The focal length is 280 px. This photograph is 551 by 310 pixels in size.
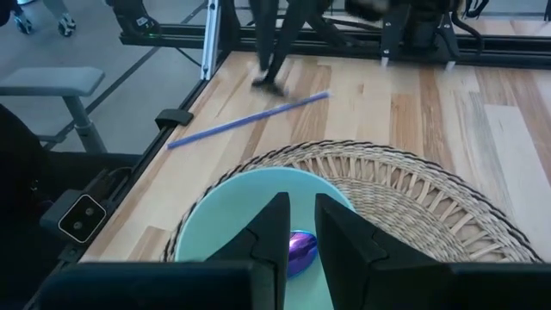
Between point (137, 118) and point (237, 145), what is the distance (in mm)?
1519

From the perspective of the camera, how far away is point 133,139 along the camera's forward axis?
5.113ft

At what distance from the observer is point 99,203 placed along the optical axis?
331 millimetres

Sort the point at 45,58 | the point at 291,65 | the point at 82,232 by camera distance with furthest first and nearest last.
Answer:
1. the point at 45,58
2. the point at 291,65
3. the point at 82,232

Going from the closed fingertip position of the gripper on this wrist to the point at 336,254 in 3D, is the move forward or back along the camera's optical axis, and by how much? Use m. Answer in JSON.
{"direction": "back", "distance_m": 0.030}

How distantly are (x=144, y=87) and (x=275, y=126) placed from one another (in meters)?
1.804

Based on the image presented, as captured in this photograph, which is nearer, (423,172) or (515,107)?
(423,172)

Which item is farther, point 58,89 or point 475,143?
point 58,89

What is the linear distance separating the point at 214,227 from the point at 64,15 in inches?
142.13

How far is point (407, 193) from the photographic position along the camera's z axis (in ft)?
1.057

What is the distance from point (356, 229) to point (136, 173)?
1.249ft

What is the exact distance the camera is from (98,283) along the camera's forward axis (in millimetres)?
35

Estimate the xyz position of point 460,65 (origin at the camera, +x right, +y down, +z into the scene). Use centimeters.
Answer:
(32.8, -16.4, 48.6)

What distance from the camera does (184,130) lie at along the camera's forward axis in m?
0.441

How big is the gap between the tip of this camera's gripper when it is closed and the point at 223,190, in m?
0.165

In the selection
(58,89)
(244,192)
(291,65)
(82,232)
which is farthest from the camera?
(58,89)

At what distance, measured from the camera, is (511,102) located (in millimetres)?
410

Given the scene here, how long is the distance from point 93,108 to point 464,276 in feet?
7.172

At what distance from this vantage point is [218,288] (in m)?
0.035

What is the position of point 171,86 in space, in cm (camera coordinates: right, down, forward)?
(-70.3, -48.2, 188.4)

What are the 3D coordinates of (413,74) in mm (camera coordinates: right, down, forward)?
(242, -145, 481)

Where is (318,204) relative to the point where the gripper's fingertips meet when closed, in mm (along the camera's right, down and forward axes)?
(5, -2, -14)

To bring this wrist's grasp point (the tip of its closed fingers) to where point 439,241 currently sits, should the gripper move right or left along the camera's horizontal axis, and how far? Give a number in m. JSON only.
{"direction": "right", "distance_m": 0.158}

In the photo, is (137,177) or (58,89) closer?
(137,177)

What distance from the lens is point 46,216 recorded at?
285 mm

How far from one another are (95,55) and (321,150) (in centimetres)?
267.9

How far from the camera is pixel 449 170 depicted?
34.3cm
